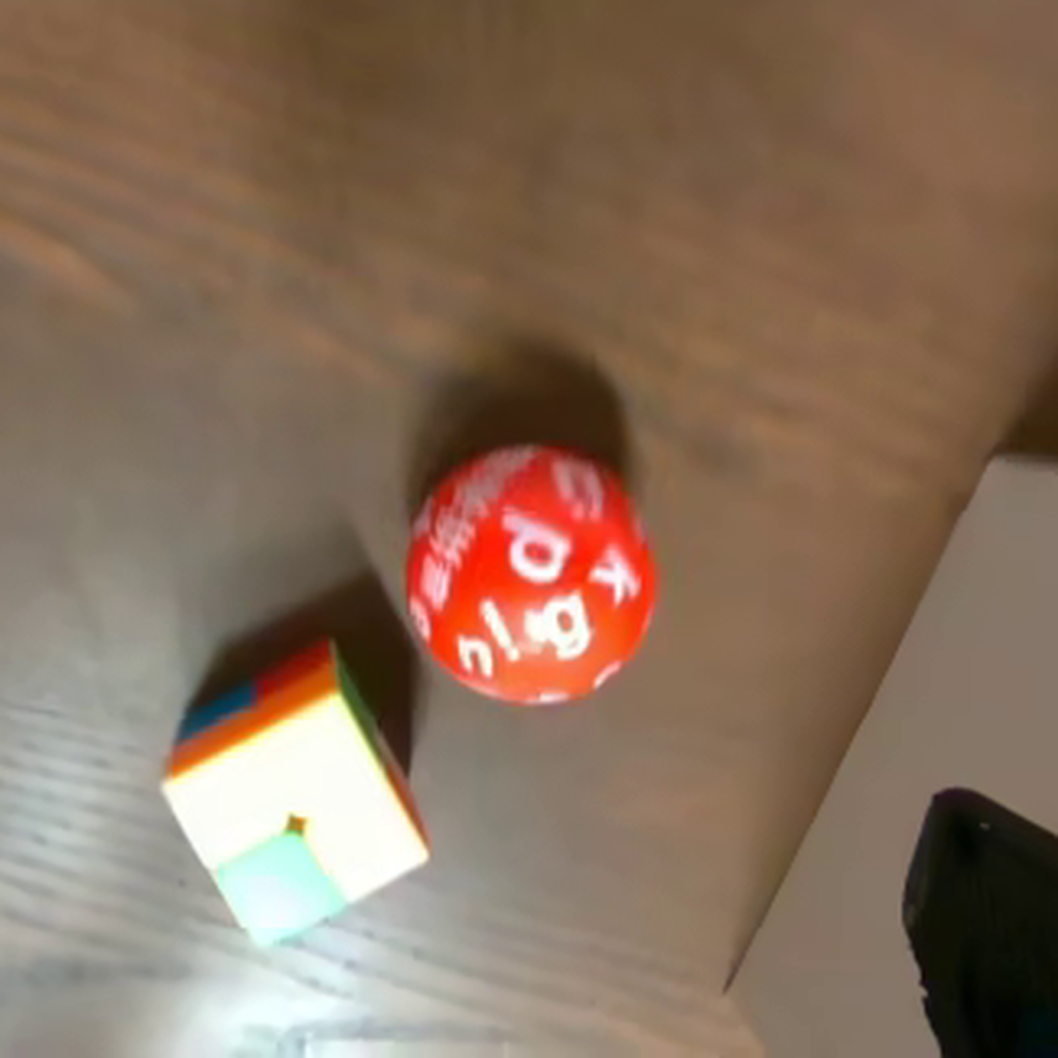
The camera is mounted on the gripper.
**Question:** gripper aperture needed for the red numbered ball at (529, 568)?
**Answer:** 6.0 cm

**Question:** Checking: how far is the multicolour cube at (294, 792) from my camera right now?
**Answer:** 25.6 cm

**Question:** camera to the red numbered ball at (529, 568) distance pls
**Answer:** 24.4 cm

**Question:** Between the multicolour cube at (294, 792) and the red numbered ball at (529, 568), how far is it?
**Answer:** 7.9 cm

